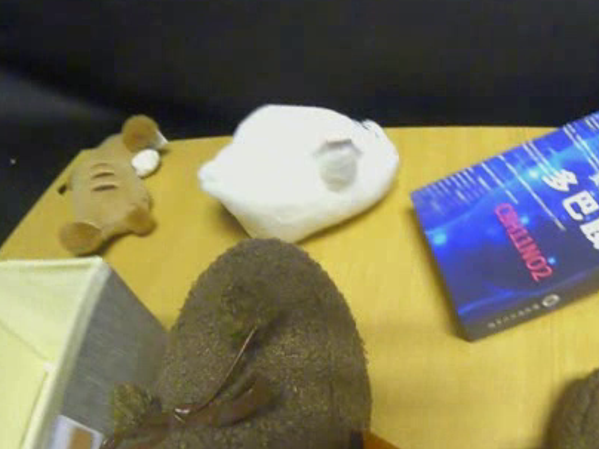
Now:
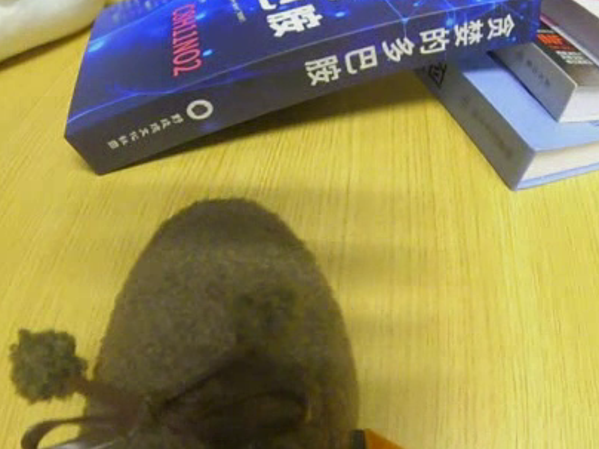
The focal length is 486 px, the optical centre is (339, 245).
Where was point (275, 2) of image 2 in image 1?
[578, 211]
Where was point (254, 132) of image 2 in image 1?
[569, 303]
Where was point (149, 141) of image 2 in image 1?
[513, 320]
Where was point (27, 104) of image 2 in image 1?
[370, 276]
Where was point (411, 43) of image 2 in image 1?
out of view
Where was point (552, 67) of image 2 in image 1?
out of view
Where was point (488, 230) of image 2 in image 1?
out of view
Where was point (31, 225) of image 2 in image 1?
[434, 381]
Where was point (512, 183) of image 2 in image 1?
out of view
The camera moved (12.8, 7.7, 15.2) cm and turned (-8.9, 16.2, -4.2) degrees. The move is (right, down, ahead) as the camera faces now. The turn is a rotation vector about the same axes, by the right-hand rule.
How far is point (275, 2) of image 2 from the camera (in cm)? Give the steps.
Same point in image 1: (578, 211)
Lens distortion: too large to triangulate
Depth by eye: about 24.6 cm
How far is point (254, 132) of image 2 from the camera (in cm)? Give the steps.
Same point in image 1: (569, 303)
Lens distortion: too large to triangulate
Depth by eye: about 26.8 cm
